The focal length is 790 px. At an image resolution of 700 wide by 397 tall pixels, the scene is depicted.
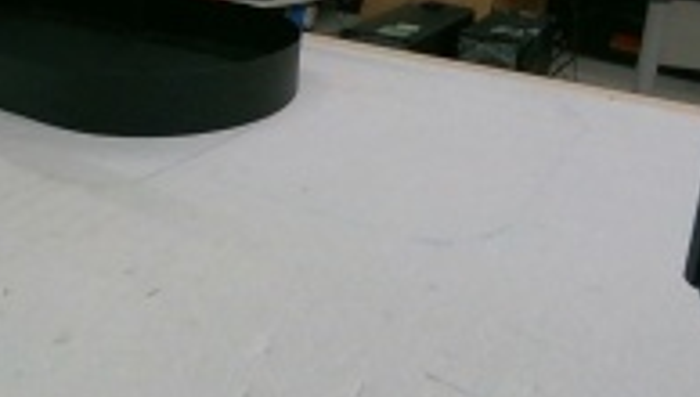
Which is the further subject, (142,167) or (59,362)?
(142,167)

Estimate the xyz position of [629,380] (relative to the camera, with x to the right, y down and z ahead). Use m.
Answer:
(0.070, 0.045, 0.218)

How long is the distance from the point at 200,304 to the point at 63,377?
4.7 cm

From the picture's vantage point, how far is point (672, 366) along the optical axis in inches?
8.87

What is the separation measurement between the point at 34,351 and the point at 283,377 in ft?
0.219

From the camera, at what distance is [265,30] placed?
443mm

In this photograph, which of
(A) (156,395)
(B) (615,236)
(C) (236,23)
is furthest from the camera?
(C) (236,23)

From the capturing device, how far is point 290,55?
37.9cm

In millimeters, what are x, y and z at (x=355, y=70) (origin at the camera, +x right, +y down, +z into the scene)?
(2, -75, 458)

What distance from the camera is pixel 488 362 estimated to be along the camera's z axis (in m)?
0.219

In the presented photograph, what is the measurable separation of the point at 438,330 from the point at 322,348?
0.034m

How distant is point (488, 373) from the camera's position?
8.48 inches

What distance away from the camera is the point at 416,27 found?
0.679 m

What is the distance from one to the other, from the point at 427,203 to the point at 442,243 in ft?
0.096

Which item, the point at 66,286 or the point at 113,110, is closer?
the point at 66,286

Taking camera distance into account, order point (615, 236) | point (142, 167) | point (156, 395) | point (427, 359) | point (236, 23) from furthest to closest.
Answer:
1. point (236, 23)
2. point (142, 167)
3. point (615, 236)
4. point (427, 359)
5. point (156, 395)

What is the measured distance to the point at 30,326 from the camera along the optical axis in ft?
0.710

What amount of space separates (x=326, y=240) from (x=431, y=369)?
71mm

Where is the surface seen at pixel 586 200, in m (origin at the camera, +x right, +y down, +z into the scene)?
(0.088, 0.000, 0.316)

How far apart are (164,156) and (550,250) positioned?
158 millimetres

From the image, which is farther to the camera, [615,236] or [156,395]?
[615,236]

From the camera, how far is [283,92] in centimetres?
38.2

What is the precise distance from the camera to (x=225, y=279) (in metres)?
0.246
